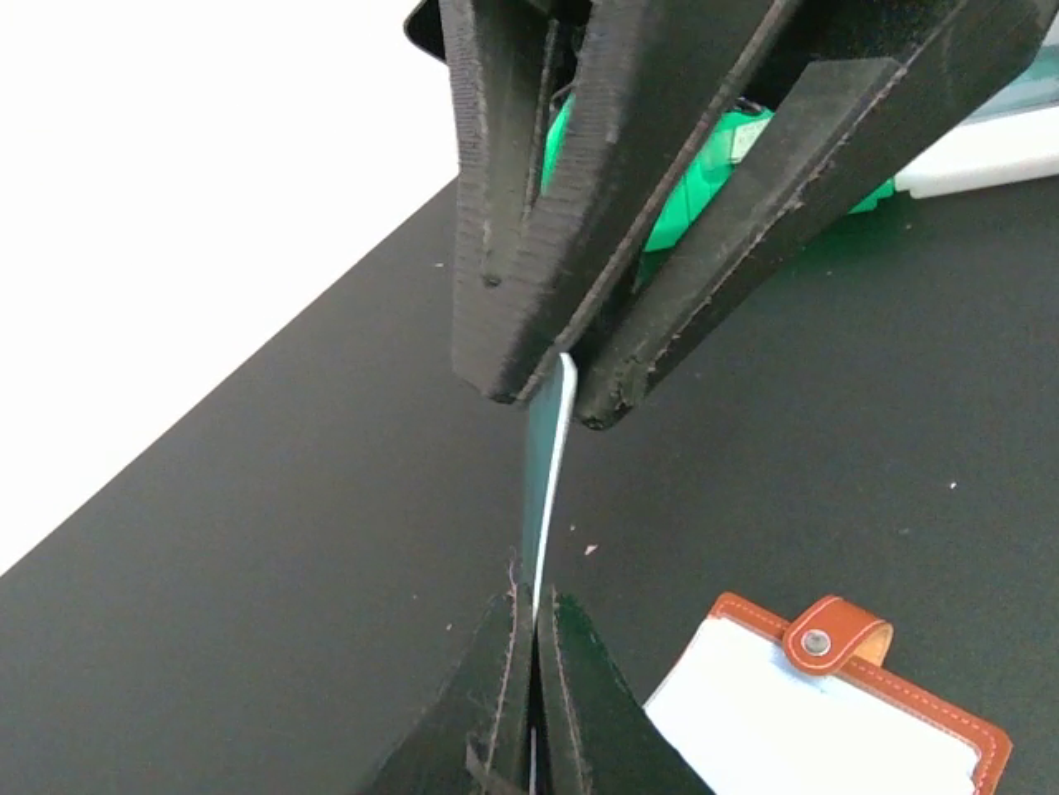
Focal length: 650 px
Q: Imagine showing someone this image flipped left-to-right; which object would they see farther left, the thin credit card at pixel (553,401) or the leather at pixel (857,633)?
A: the leather
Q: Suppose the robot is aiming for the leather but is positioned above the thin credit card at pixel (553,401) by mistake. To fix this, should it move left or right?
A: right
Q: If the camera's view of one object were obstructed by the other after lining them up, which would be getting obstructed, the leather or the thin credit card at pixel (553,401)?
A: the leather
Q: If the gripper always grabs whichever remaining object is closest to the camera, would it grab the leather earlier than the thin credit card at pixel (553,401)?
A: no
